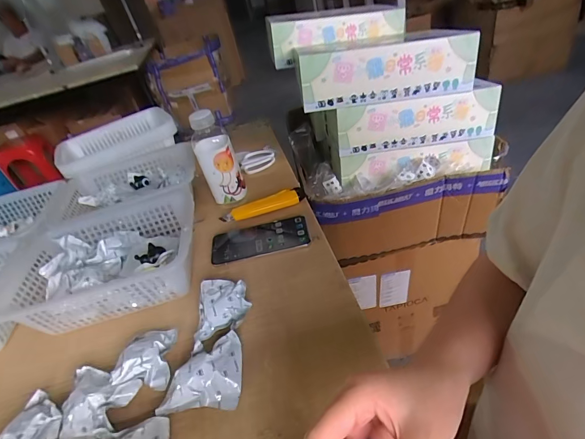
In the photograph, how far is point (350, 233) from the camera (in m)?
0.741

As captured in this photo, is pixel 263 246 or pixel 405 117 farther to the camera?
pixel 405 117

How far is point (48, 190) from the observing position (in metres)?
0.754

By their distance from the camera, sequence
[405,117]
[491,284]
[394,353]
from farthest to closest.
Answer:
[394,353], [405,117], [491,284]

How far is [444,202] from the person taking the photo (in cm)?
70.4

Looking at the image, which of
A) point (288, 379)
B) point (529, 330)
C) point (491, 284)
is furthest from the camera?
point (288, 379)

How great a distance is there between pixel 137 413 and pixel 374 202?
511mm

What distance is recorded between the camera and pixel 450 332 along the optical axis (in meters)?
0.281

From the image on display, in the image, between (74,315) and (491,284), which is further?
(74,315)

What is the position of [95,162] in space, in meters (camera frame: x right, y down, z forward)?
(-0.450, -0.130, 0.785)

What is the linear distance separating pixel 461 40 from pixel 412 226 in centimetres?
36.7

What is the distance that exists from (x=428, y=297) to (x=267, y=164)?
1.897ft

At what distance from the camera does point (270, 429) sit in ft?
1.115

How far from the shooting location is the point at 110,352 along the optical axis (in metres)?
0.468

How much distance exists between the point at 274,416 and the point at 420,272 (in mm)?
630

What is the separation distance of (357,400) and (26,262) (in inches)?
22.98

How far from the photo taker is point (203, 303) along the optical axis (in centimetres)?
45.1

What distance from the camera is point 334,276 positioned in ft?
1.566

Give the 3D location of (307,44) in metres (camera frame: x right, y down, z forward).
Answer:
(0.035, -0.408, 0.785)

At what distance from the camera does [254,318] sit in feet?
1.478

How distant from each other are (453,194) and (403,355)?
0.650m

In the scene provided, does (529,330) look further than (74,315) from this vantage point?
No

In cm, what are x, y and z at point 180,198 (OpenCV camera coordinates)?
(-19.2, -3.5, 58.5)
